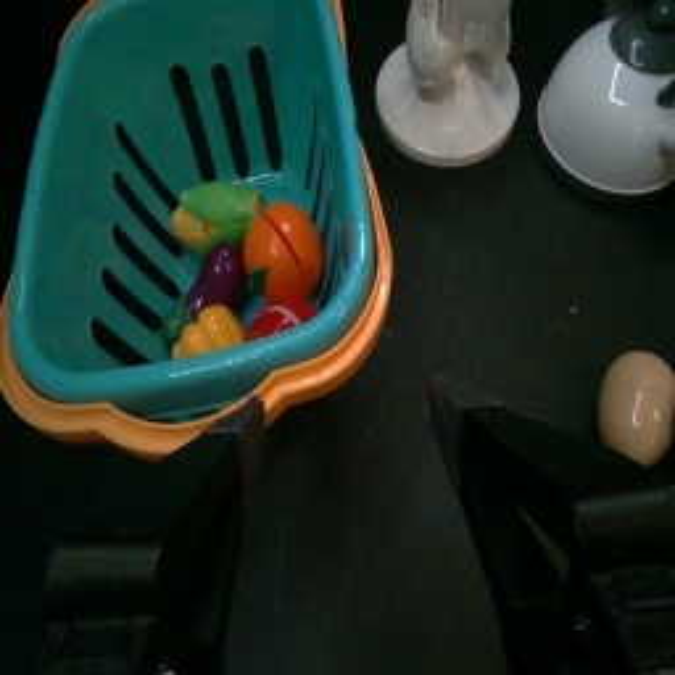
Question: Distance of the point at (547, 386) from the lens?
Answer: Approx. 12.4 in.

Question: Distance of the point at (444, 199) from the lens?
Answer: Approx. 15.2 in.

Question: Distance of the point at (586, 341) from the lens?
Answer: Approx. 12.8 in.

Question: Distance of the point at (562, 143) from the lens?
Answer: Approx. 14.4 in.

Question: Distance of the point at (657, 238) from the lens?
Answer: Approx. 13.8 in.

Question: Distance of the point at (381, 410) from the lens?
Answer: Approx. 12.6 in.

